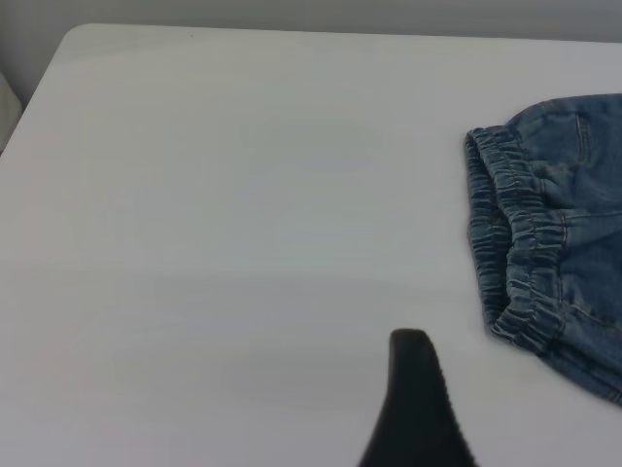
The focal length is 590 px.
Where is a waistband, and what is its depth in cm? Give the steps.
Position in the image: (514, 243)
Opposite edges: (472, 242), (565, 238)
Size in the image = √((565 - 472)² + (242 - 238)²) = 93 px
Physical size ≈ 7.7 cm
Distance from the camera = focal length × physical size / size in the image = 590 × 7.7 / 93 = 48.8 cm
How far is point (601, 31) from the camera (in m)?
0.77
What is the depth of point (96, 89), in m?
0.66
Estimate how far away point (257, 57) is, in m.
0.69
